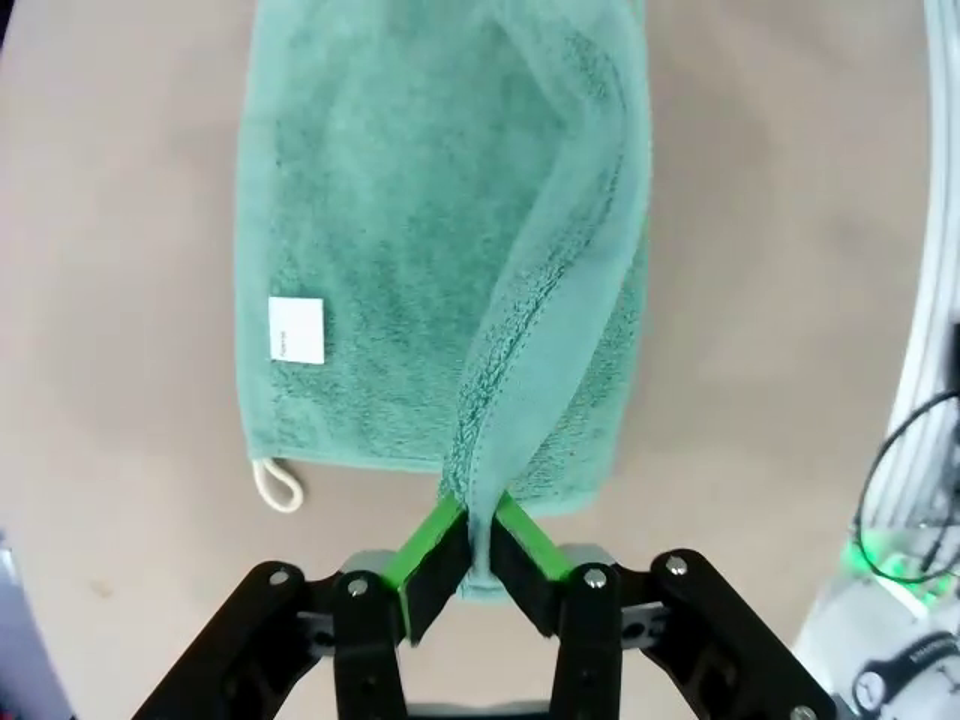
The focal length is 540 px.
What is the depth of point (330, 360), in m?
0.26
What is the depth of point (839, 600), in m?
0.44
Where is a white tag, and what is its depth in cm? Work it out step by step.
Pixel: (294, 315)
Edges: (296, 299), (296, 362)
Size in pixels = 362 − 299 = 63 px
Actual size ≈ 3.1 cm
Depth = focal length × actual size ÷ size in pixels = 540 × 3.1 ÷ 63 = 26.6 cm
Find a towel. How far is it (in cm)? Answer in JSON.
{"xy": [444, 153], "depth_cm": 23.5}
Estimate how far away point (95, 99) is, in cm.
22.5
